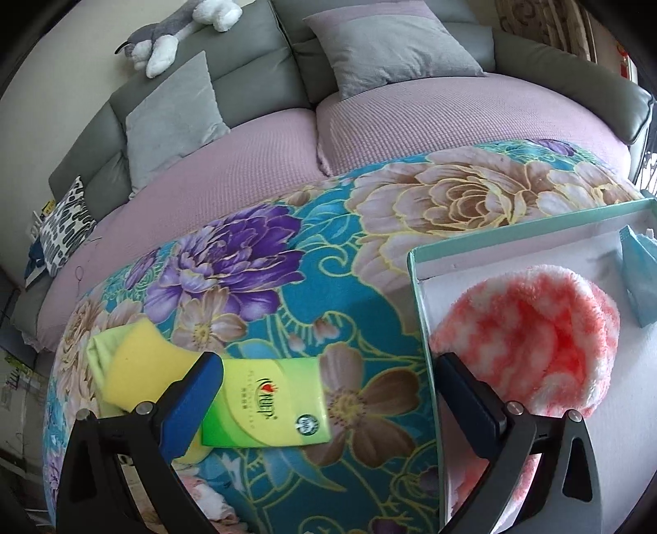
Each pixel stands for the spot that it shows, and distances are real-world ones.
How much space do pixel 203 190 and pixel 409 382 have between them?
0.407 meters

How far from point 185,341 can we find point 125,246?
0.366 metres

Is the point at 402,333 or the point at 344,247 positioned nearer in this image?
the point at 402,333

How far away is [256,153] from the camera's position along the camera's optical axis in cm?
38.8

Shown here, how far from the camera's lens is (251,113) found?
62.7 centimetres

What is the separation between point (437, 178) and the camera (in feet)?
0.679

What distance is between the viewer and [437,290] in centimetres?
14.0

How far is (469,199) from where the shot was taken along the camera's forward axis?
0.590 ft

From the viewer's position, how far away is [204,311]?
199 millimetres

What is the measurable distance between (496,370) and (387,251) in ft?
0.365

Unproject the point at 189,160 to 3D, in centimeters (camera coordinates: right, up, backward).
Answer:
(-35.1, 31.2, -51.8)

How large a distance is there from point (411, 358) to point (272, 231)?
167 millimetres

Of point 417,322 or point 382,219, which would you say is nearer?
point 417,322

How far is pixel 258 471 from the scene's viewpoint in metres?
0.114

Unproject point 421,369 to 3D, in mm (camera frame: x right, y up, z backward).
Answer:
(50, -47, -124)

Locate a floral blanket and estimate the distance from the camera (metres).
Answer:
(288, 288), 0.184 metres

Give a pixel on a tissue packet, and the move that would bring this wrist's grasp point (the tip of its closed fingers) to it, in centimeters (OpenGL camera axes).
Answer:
(271,403), offset (-2.6, -2.2, 2.3)

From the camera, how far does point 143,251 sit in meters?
0.332
